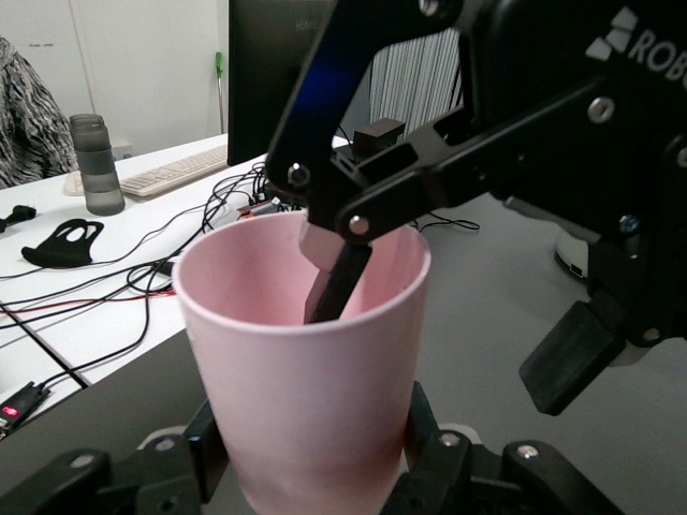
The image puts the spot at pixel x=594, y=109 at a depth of 9.3cm.
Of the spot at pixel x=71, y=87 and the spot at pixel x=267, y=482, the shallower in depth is the spot at pixel x=267, y=482.
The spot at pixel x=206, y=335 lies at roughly 9.0cm from the camera.
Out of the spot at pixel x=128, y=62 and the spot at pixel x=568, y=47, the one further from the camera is the spot at pixel x=128, y=62.
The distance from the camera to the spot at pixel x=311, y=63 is 9.4cm.
